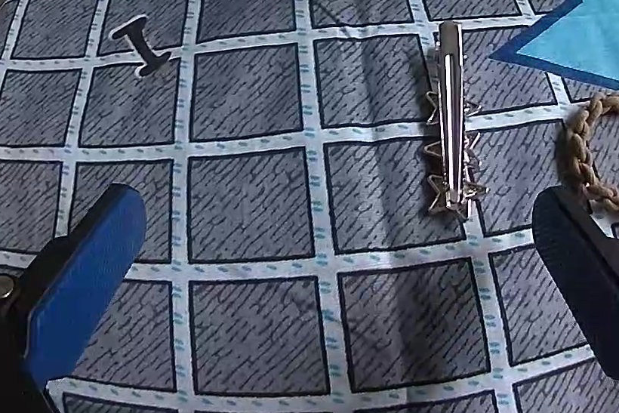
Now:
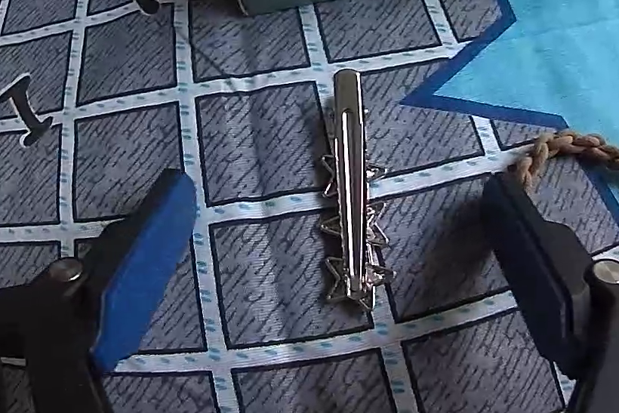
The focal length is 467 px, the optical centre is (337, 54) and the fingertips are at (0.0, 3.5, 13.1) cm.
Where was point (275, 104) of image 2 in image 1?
[385, 50]
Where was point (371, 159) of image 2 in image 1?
[466, 98]
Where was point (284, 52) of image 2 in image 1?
[391, 9]
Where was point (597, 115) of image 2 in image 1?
out of view
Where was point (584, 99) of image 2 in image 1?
out of view
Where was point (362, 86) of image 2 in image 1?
[461, 38]
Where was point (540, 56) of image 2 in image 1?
[601, 31]
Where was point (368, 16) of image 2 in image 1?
out of view
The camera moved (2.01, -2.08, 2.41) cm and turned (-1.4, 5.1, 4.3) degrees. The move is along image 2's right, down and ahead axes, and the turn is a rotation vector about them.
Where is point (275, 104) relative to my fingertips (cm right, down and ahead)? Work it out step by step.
Same point in image 1: (385, 50)
Lens distortion: small
Without the rotation = (385, 50) rotated by (1.4, -5.1, -4.3) degrees = (342, 37)
Shift in x = 342 − 275 = 67 px
Pixels from centre = 342 − 337 = 5 px
Depth = (focal length × move right − pixels from centre × move ahead) ÷ shift = (467 × 2.01 − 5 × 2.41) ÷ 67 = (938.67 − 12.05) ÷ 67 = 926.62 ÷ 67 = 13.8 cm
Right of the camera = (x − centre x) × depth ÷ focal length = (275 − 337) × 13.8 ÷ 467 = -1.8 cm
Down from the camera = (y − centre y) × depth ÷ focal length = (104 − 54) × 13.8 ÷ 467 = 1.5 cm
From the fingertips = (right, down, depth) − fingertips = (-1.8, 1.5, 13.8) − (0.0, 3.5, 13.1) = (-1.8, -2.0, 0.7) cm
Between the fingers? maybe
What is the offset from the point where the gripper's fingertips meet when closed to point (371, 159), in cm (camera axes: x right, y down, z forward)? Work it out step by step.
Same point in image 1: (466, 98)
Lens distortion: small
Without the rotation = (466, 98) rotated by (1.4, -5.1, -4.3) degrees = (424, 78)
Shift in y = 78 − 159 = -81 px
Pixels from centre = 78 − 54 = 24 px
Depth = (focal length × move down − pixels from centre × move ahead) ÷ shift = (467 × (-2.08) − 24 × 2.41) ÷ (-81) = (-971.36 − 57.84) ÷ (-81) = -1029.2 ÷ (-81) = 12.7 cm
Right of the camera = (x − centre x) × depth ÷ focal length = (371 − 337) × 12.7 ÷ 467 = 0.9 cm
Down from the camera = (y − centre y) × depth ÷ focal length = (159 − 54) × 12.7 ÷ 467 = 2.9 cm
From the fingertips = (right, down, depth) − fingertips = (0.9, 2.9, 12.7) − (0.0, 3.5, 13.1) = (0.9, -0.6, -0.4) cm
Between the fingers? yes
